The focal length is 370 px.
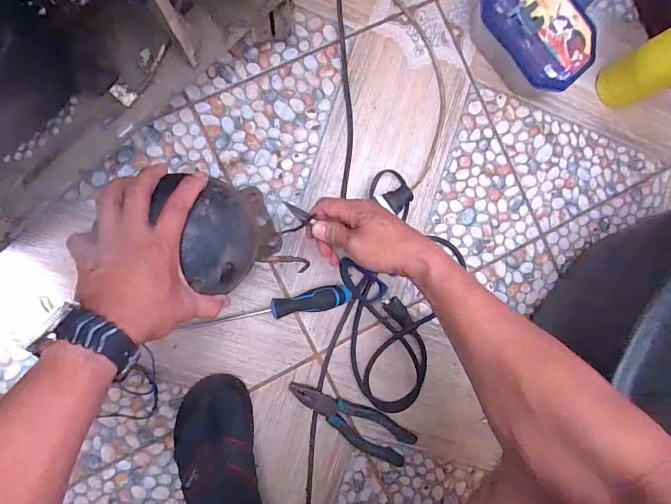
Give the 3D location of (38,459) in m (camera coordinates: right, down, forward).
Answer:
(-0.174, 0.121, 0.216)

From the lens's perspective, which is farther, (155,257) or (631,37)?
(631,37)

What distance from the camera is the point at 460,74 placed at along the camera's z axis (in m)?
0.57

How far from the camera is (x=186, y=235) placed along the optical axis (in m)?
0.35

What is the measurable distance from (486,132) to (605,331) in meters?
0.33

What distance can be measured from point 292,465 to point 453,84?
62.3cm

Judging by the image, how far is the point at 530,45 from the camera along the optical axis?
1.714 ft

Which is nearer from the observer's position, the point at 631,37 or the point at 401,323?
the point at 401,323

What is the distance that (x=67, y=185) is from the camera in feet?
1.33

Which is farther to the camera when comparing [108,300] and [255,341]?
[255,341]

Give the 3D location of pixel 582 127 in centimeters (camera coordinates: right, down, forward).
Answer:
(40.3, -20.3, 60.1)

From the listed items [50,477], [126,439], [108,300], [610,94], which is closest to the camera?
[50,477]

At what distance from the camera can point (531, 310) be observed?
1.930ft

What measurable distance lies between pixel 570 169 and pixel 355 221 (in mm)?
426

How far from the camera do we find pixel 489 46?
22.63 inches

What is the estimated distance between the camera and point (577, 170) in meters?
0.60

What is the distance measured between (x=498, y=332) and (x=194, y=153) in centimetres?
44.9

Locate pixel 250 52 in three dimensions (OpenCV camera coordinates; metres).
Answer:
(-0.123, -0.287, 0.531)

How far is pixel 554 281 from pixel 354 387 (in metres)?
0.36

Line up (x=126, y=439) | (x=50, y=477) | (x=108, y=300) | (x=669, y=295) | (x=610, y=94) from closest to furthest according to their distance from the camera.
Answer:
(x=50, y=477) → (x=108, y=300) → (x=669, y=295) → (x=126, y=439) → (x=610, y=94)

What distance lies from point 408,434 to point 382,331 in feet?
0.53

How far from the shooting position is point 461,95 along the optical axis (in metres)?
0.57

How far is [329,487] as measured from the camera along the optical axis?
1.807 ft
